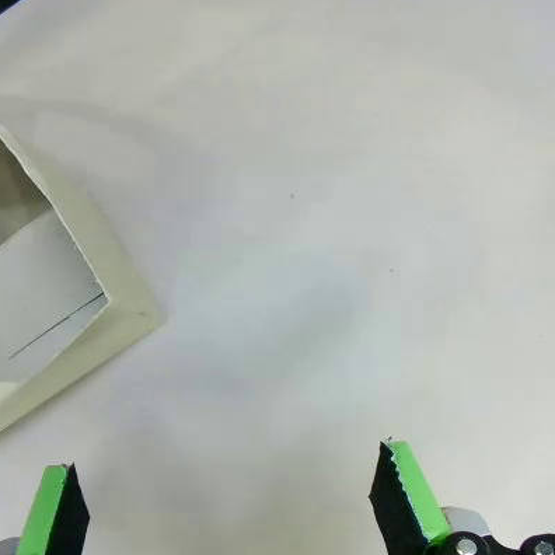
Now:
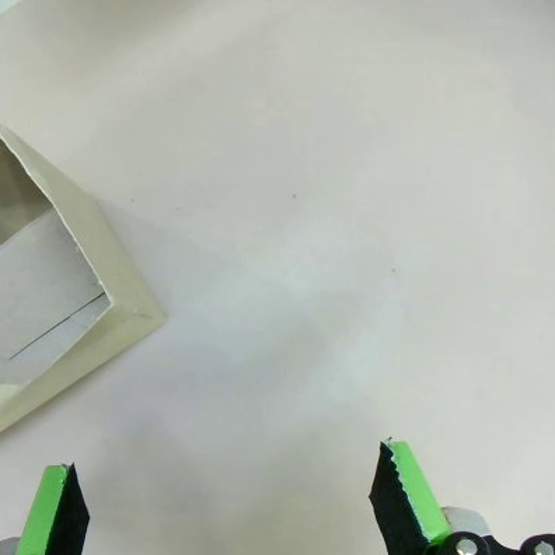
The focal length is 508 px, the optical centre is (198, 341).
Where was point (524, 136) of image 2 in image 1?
[525, 136]
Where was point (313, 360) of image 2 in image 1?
[312, 360]
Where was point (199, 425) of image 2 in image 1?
[199, 425]
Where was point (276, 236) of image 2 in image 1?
[276, 235]
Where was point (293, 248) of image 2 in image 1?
[293, 248]
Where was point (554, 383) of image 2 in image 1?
[554, 383]
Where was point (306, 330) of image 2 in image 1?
[305, 329]
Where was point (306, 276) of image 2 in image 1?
[305, 276]
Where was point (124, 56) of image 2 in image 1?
[123, 56]
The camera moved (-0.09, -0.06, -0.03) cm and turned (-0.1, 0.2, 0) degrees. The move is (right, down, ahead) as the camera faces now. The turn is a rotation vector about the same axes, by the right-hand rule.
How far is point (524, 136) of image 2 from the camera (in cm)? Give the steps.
Match in image 1: (525, 136)
Lens distortion: too large to triangulate
Depth by eye ≈ 22.7 cm
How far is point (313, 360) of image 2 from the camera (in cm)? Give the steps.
Match in image 1: (312, 360)
Lens distortion: small
Without the rotation = (312, 360) rotated by (0.1, -0.2, 0) degrees = (310, 359)
Parallax in x = 310 − 313 = -3 px, too small to triangulate
Depth by eye ≈ 23.7 cm
